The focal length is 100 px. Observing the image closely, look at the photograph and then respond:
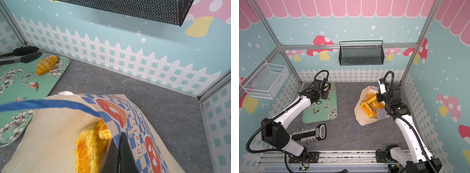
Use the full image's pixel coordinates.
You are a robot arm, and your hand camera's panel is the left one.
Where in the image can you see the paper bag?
[53, 134]

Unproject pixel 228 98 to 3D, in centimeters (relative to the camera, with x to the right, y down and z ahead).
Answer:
(48.3, 4.7, 41.1)

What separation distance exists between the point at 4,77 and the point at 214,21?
92.8 centimetres

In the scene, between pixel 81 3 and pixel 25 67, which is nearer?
pixel 81 3

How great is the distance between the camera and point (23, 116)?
419 millimetres

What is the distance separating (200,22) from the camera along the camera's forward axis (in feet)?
1.107

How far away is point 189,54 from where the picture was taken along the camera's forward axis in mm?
422

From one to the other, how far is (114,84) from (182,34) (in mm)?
361

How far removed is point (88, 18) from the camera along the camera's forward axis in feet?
1.553

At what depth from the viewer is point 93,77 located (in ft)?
1.853

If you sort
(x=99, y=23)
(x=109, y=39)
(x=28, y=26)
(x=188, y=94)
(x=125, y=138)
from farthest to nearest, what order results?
1. (x=28, y=26)
2. (x=188, y=94)
3. (x=109, y=39)
4. (x=99, y=23)
5. (x=125, y=138)

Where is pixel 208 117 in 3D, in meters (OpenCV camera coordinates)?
(0.465, 0.145, 0.485)

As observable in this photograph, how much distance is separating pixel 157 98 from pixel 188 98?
167mm

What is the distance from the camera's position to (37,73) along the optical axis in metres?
0.530

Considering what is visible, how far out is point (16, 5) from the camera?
22.30 inches

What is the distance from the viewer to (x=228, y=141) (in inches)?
14.56

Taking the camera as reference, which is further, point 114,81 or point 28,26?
point 28,26

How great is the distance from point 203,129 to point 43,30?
981 mm
